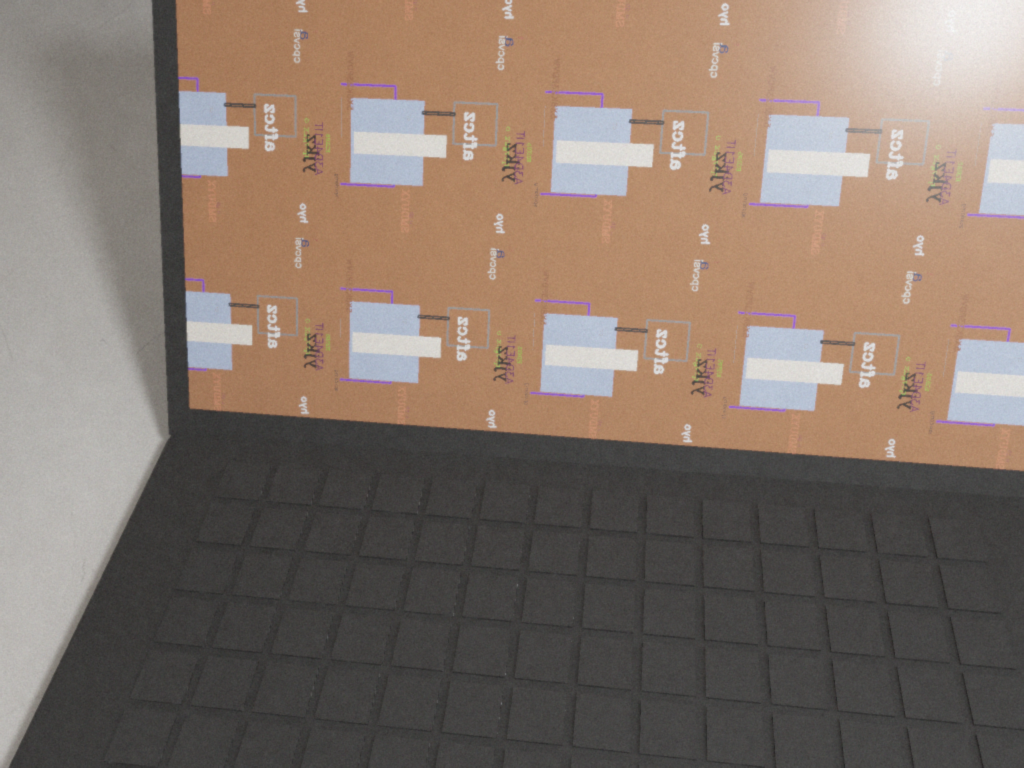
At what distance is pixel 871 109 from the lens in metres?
0.31

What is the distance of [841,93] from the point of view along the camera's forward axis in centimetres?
30.9

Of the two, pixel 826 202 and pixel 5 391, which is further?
pixel 5 391

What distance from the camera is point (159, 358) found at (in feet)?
1.34

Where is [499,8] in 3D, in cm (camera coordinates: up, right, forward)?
(12.3, -0.4, 31.5)

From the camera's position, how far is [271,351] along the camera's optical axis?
13.82 inches

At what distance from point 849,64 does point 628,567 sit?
0.581ft

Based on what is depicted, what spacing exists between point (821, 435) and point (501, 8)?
18.1 cm

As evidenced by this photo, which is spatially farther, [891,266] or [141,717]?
[891,266]

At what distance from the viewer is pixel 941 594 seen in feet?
1.00

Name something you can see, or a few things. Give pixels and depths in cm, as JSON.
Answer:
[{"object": "laptop", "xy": [575, 393], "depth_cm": 34.1}]

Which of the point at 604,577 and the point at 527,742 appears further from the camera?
the point at 604,577

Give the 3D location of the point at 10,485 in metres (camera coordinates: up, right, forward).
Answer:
(-0.038, -0.189, 0.362)

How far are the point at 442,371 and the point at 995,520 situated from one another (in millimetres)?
197

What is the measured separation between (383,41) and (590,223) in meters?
0.09

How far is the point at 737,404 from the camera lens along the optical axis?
336 mm

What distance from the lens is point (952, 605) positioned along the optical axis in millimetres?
302

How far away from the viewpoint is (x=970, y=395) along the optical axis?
326 mm
